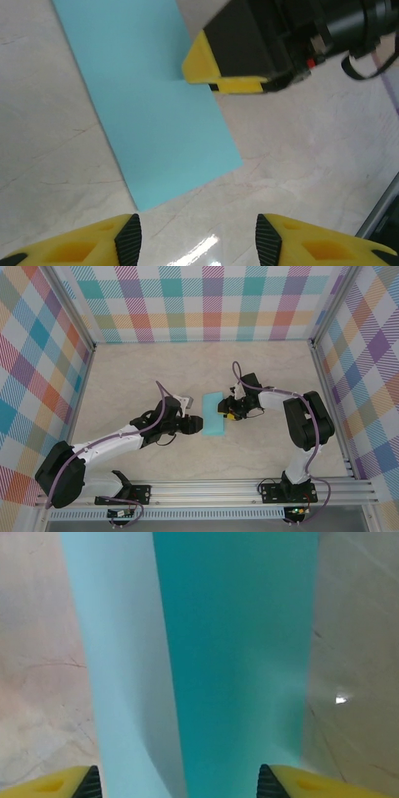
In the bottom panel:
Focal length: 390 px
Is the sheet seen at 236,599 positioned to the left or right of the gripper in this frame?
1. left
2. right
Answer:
2
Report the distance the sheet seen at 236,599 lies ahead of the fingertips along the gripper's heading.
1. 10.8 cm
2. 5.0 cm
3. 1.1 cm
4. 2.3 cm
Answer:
4
